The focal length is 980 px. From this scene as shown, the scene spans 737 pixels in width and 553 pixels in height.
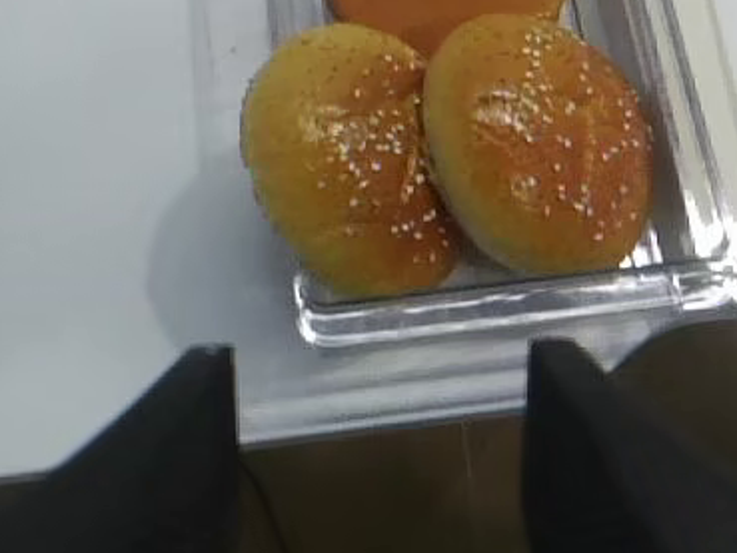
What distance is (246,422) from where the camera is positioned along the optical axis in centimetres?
33.0

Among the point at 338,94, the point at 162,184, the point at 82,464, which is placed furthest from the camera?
the point at 162,184

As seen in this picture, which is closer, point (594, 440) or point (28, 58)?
point (594, 440)

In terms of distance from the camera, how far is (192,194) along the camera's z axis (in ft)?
1.170

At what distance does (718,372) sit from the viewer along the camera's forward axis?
44.67 inches

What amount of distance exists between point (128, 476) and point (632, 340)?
0.903ft

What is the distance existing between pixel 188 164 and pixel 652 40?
17.1cm

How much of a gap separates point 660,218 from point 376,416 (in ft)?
0.376

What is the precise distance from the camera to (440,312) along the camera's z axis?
0.954ft

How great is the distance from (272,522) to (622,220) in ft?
2.852

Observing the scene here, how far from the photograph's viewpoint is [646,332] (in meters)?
0.338

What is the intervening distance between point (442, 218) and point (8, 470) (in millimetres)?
164

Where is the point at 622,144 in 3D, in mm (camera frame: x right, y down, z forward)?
(81, -42, 313)

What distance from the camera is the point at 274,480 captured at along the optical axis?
112.0 cm

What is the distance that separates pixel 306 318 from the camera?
290mm

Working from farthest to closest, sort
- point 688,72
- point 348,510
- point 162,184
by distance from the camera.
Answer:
point 348,510 → point 162,184 → point 688,72

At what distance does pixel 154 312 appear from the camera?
1.125ft

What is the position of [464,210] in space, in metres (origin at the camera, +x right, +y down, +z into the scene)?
(0.029, -0.020, 0.295)

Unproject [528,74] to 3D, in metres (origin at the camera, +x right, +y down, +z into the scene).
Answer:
(0.049, -0.062, 0.298)

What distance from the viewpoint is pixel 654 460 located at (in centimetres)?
8.9

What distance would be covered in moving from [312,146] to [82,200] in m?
0.115

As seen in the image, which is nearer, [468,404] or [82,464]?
[82,464]

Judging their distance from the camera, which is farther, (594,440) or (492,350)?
(492,350)
